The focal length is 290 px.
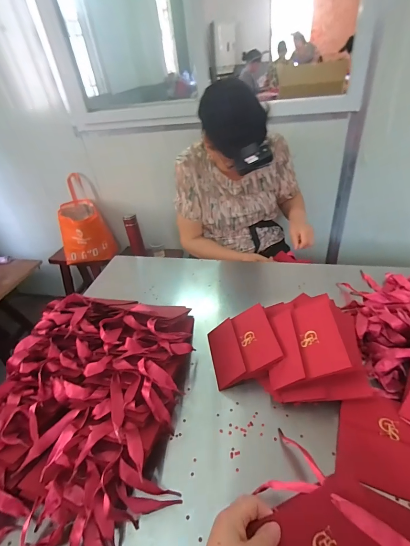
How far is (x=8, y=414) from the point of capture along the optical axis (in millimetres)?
476

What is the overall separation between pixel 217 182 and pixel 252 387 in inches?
28.27

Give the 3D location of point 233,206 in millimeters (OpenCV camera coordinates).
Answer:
(103, -235, 1029)

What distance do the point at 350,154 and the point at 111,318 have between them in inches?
42.90

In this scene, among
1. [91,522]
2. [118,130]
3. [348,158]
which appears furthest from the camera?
[118,130]

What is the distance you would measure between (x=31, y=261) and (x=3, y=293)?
0.647 ft

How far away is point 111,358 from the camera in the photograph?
53.1 centimetres

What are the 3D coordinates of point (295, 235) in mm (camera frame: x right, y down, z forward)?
(314, -131, 1006)

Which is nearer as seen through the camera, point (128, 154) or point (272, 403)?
point (272, 403)

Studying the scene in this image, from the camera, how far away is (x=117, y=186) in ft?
4.932

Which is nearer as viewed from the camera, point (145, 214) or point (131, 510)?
point (131, 510)

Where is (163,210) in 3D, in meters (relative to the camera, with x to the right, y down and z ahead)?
(-0.206, -0.316, 1.467)

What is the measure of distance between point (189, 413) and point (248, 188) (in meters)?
0.782

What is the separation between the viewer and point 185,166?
3.264ft

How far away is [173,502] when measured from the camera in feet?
1.372

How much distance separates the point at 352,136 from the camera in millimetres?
1100

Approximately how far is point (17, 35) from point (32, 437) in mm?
1657

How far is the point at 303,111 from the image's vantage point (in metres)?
1.063

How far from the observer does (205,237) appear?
1.107 meters

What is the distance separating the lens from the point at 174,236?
1520mm

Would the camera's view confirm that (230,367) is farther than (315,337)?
Yes

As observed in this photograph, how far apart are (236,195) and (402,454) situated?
0.835 metres

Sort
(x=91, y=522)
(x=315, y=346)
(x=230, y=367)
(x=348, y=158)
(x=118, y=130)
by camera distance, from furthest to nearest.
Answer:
(x=118, y=130)
(x=348, y=158)
(x=230, y=367)
(x=315, y=346)
(x=91, y=522)
